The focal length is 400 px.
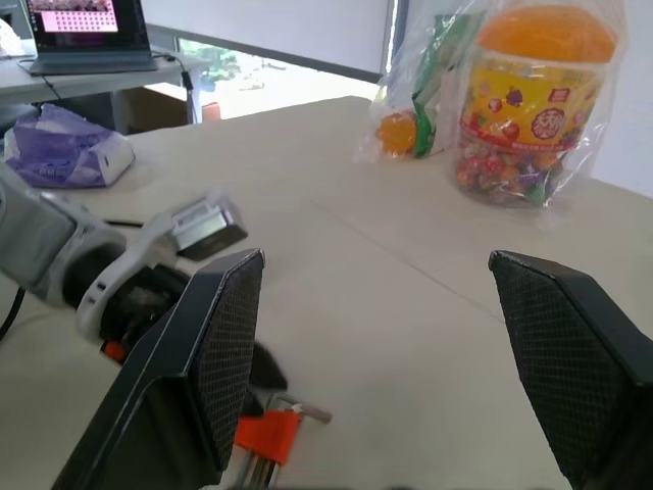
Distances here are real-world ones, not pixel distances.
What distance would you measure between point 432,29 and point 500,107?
164 millimetres

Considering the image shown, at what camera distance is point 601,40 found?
43.7 centimetres

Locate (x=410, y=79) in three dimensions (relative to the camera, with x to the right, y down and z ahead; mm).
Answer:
(134, -249, 601)

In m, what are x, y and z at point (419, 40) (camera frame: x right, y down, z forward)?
(0.143, -0.297, 0.577)

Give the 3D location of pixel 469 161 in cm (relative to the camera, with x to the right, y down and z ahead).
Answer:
(20.9, -11.7, 56.3)

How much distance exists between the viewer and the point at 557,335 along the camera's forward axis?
0.237 ft

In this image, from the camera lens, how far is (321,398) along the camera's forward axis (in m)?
0.27

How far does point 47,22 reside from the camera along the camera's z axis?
1.20 metres

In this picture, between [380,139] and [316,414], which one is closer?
[316,414]

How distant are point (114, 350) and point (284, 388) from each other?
10.9 cm

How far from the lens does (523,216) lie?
0.51 m

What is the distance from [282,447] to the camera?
0.773 ft

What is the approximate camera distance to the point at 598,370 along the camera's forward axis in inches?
2.45

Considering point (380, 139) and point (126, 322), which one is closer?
point (126, 322)

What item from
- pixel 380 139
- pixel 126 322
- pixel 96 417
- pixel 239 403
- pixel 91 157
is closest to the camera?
pixel 96 417

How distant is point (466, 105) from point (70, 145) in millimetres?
516

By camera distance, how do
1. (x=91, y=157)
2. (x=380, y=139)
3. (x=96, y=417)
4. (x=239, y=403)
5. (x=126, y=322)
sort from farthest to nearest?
(x=380, y=139) > (x=91, y=157) > (x=126, y=322) > (x=239, y=403) > (x=96, y=417)

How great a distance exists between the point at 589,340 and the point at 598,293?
0.036 ft

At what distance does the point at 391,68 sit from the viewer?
24.16 inches

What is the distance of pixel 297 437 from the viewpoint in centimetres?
25.1

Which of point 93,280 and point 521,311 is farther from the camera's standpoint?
point 93,280

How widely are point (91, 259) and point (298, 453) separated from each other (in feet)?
0.57

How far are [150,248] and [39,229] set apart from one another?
0.07 meters
